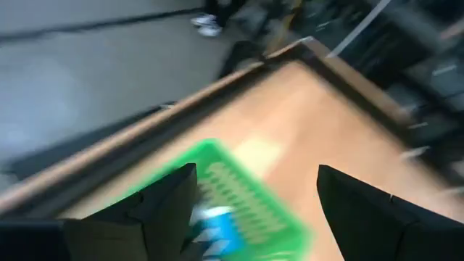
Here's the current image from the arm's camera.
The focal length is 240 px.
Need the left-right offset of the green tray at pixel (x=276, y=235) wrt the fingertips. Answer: Right: 0.024 m.
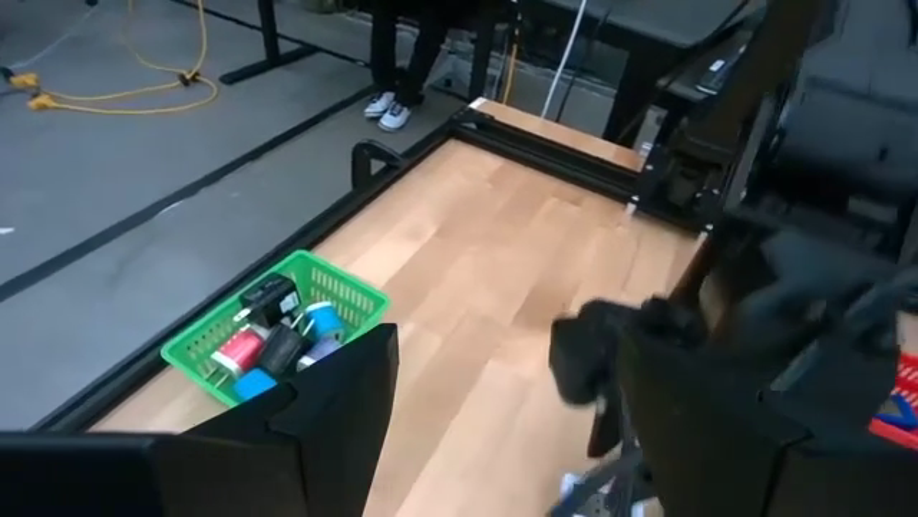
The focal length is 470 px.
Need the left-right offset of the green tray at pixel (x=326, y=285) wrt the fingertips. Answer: Left: 0.145 m.
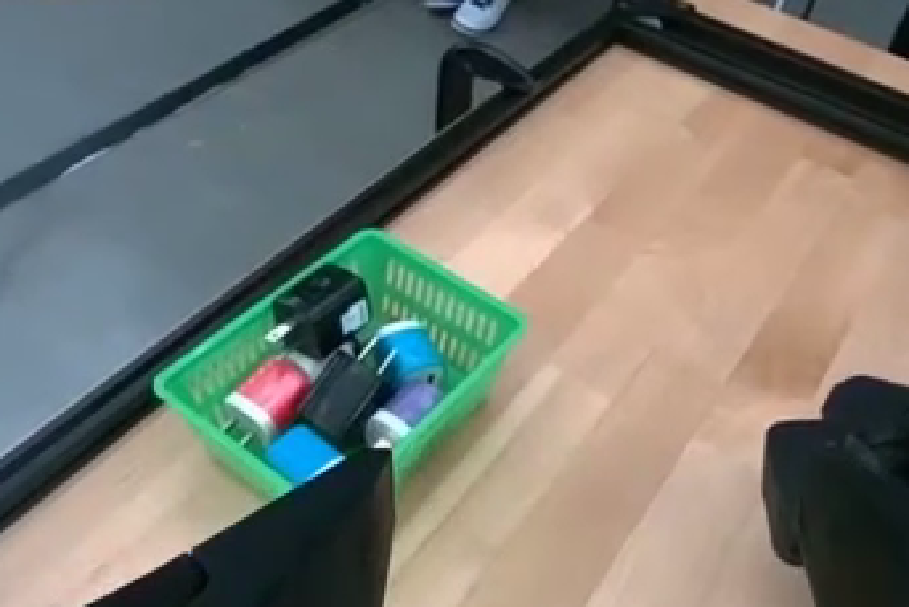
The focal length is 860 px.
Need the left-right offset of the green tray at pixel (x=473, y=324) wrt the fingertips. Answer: Left: 0.033 m.
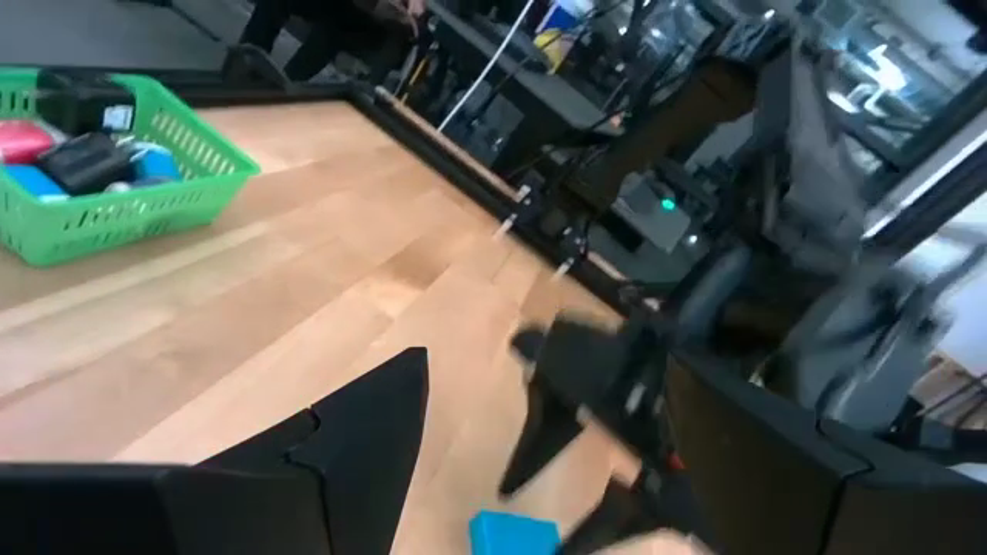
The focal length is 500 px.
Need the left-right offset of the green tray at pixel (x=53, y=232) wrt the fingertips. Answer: Left: 0.241 m.
